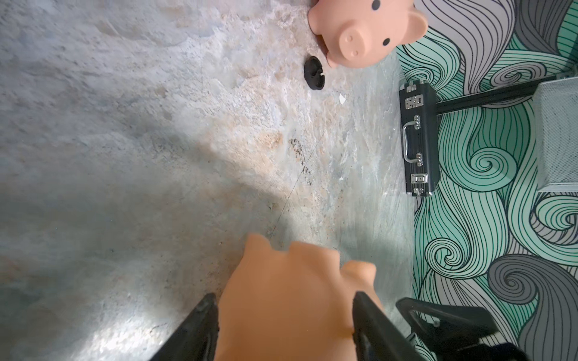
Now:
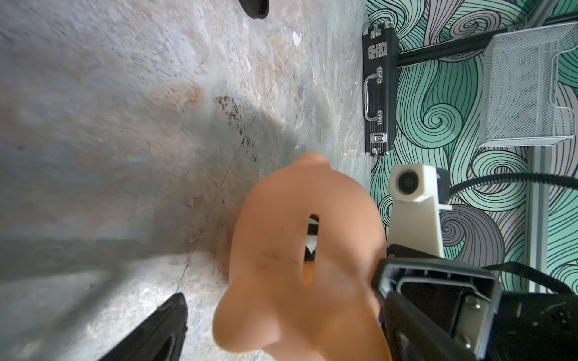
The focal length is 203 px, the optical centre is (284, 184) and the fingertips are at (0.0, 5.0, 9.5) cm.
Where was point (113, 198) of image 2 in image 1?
[236, 194]
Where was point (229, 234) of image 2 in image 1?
[291, 235]
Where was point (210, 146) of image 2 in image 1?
[284, 170]
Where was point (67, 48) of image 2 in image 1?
[230, 115]
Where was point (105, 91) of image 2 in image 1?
[240, 135]
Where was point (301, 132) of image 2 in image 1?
[344, 167]
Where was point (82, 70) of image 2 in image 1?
[233, 125]
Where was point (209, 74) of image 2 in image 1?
[286, 126]
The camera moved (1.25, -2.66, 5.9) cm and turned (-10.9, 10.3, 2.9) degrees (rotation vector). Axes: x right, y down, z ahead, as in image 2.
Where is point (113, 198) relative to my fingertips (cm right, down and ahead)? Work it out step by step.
Match in image 1: (236, 194)
Lens distortion: small
Without the rotation = (236, 194) rotated by (10.9, -10.3, -2.9) degrees = (194, 158)
Shift in x = 194 - 113 = 81 px
Pixels from centre = 194 - 284 = -90 px
Depth = (focal length · move right - pixels from centre · move ahead) / shift = (203 · 1.25 - (-90) · 5.9) / 81 = (253.75 - (-531)) / 81 = 784.75 / 81 = 9.7 cm
Right of the camera = (x - centre x) · depth / focal length = (113 - 284) · 9.7 / 203 = -8.2 cm
Down from the camera = (y - centre y) · depth / focal length = (198 - 184) · 9.7 / 203 = 0.7 cm
Offset = (right, down, depth) - fingertips = (-8.2, 0.7, 9.7) - (0.0, 5.0, 9.5) = (-8.2, -4.3, 0.2) cm
Between the fingers? no
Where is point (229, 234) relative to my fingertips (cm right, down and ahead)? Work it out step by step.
Match in image 1: (291, 235)
Lens distortion: small
Without the rotation = (291, 235) rotated by (10.9, -10.3, -2.9) degrees = (256, 196)
Shift in y = 196 - 234 = -38 px
Pixels from centre = 196 - 184 = 12 px
Depth = (focal length · move down - pixels from centre · move ahead) / shift = (203 · (-2.66) - 12 · 5.9) / (-38) = (-539.98 - 70.8) / (-38) = -610.78 / (-38) = 16.1 cm
Right of the camera ≈ -4.4 cm
Down from the camera ≈ 3.8 cm
Offset = (right, down, depth) - fingertips = (-4.4, 3.8, 16.1) - (0.0, 5.0, 9.5) = (-4.4, -1.2, 6.6) cm
Between the fingers? no
